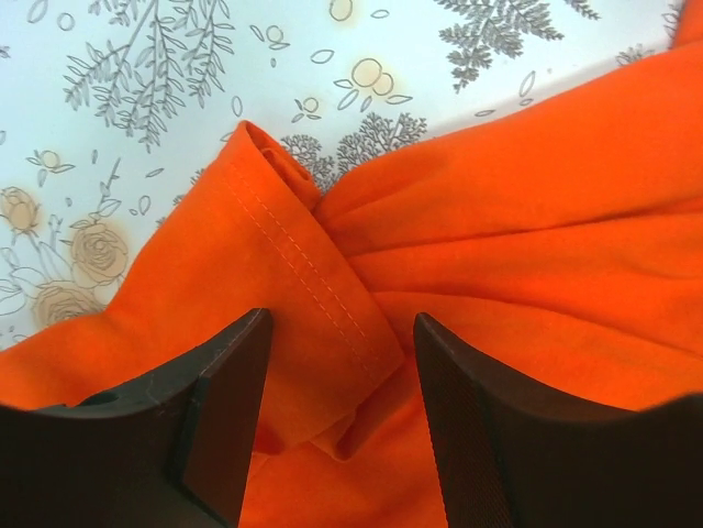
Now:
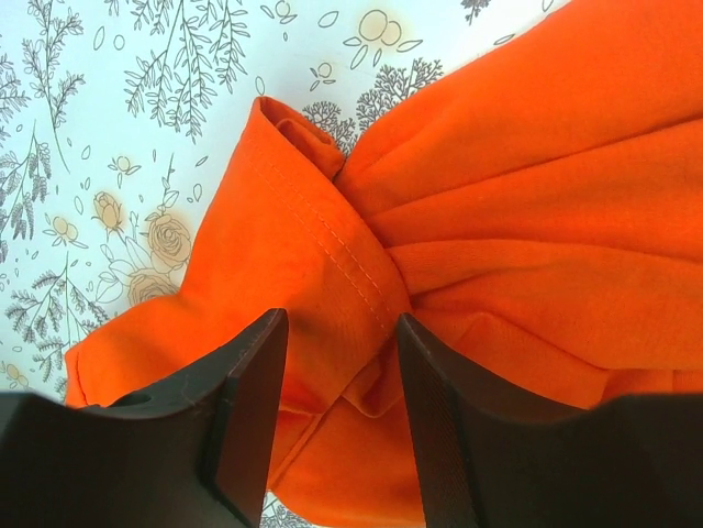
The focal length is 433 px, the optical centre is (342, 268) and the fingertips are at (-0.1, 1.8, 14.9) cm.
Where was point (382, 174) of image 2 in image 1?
[363, 219]
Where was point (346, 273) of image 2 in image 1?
[326, 310]
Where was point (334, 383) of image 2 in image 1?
[302, 425]
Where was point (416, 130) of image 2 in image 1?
[402, 183]
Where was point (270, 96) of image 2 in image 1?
[250, 120]
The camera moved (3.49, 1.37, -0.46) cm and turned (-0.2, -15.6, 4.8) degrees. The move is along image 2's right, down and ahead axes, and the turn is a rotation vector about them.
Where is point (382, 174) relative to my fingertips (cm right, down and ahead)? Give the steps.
In image 1: (363, 219)
Lens distortion: small
With the camera's turn undone = (363, 219) rotated by (0.2, 15.6, -4.8) degrees = (481, 208)
Shift in x = 481 - 382 = 99 px
Pixels from centre = 481 - 342 = 139 px
Depth = (focal length × move right - pixels from centre × move ahead) / shift = (433 × 3.49 - 139 × (-0.46)) / 99 = (1511.17 - (-63.94)) / 99 = 1575.11 / 99 = 15.9 cm
Right of the camera = (x - centre x) × depth / focal length = (382 - 342) × 15.9 / 433 = 1.5 cm
Down from the camera = (y - centre y) × depth / focal length = (174 - 268) × 15.9 / 433 = -3.5 cm
Offset = (right, down, depth) - fingertips = (1.5, -3.5, 15.9) - (-0.1, 1.8, 14.9) = (1.6, -5.3, 1.0) cm
Would the fingertips close on that exact spot? no
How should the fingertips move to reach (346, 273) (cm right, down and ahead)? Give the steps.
In image 1: (326, 310)
Lens distortion: small
With the camera's turn undone = (326, 310) rotated by (0.2, 15.6, -4.8) degrees = (449, 306)
Shift in x = 449 - 346 = 103 px
Pixels from centre = 449 - 342 = 107 px
Depth = (focal length × move right - pixels from centre × move ahead) / shift = (433 × 3.49 - 107 × (-0.46)) / 103 = (1511.17 - (-49.22)) / 103 = 1560.39 / 103 = 15.1 cm
Right of the camera = (x - centre x) × depth / focal length = (346 - 342) × 15.1 / 433 = 0.1 cm
Down from the camera = (y - centre y) × depth / focal length = (273 - 268) × 15.1 / 433 = 0.2 cm
Offset = (right, down, depth) - fingertips = (0.1, 0.2, 15.1) - (-0.1, 1.8, 14.9) = (0.2, -1.6, 0.2) cm
Would the fingertips close on that exact spot? maybe
